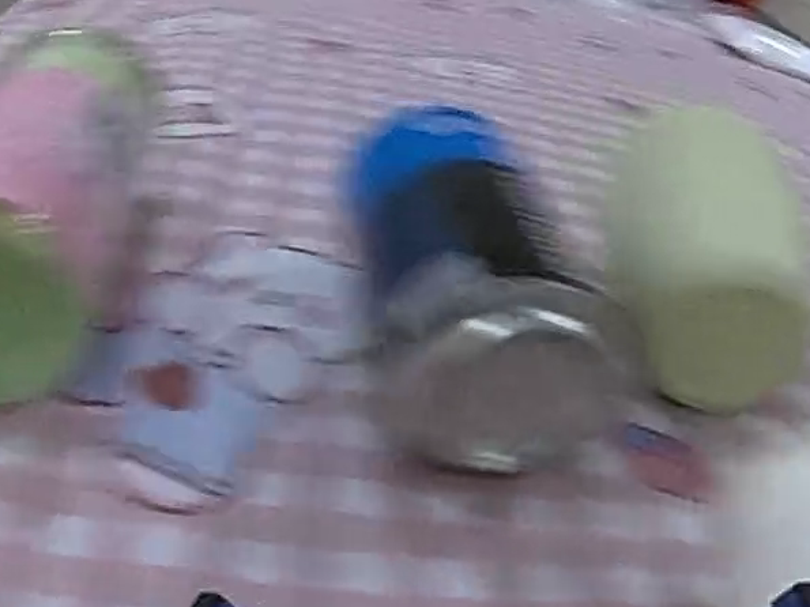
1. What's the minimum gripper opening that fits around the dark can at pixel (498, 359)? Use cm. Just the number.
5.2
